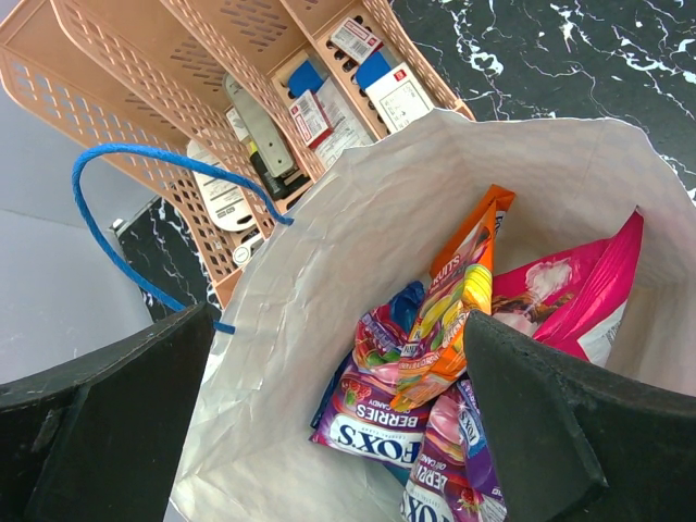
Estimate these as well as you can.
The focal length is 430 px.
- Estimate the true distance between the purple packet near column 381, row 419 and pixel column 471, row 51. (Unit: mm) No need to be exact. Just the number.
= 423
